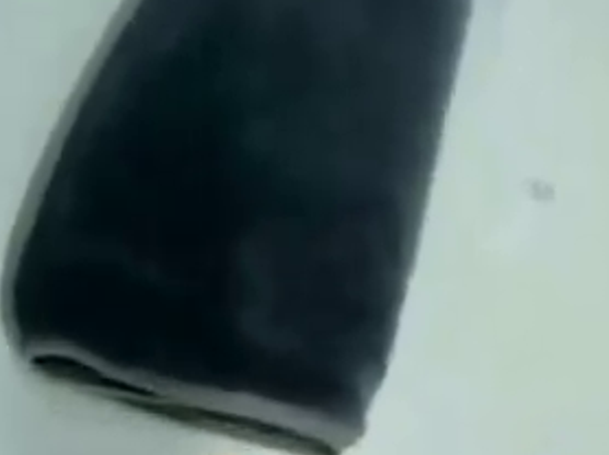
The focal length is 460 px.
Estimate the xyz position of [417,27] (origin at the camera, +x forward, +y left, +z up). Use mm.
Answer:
(254, -64, 122)

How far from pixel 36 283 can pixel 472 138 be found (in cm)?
25.9

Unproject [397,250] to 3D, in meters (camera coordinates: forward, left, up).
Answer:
(0.235, -0.048, -0.012)

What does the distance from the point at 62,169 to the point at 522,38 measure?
0.32 m

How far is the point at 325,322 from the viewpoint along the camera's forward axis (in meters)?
0.21

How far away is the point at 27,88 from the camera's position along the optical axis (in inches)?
9.08

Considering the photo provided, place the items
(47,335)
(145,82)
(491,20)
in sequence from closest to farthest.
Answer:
(47,335)
(145,82)
(491,20)

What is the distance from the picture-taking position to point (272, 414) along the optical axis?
194mm

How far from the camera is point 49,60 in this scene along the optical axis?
23.6 cm

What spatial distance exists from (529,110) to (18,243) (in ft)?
1.08

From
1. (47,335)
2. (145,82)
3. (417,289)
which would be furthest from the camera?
(417,289)

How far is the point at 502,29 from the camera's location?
0.30 meters

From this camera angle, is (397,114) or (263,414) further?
(397,114)

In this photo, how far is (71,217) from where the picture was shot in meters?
0.20

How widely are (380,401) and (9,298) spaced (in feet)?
0.69

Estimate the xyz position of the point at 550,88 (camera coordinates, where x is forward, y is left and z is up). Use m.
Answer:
(0.299, -0.179, 0.108)

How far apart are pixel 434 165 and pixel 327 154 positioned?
0.07m

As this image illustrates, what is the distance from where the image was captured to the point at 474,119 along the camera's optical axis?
27.9 cm

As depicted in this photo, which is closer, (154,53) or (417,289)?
(154,53)

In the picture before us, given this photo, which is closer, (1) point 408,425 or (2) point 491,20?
(1) point 408,425

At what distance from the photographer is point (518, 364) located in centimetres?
25.6

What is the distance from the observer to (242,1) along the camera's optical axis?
0.768 feet

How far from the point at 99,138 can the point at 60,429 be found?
0.15 meters
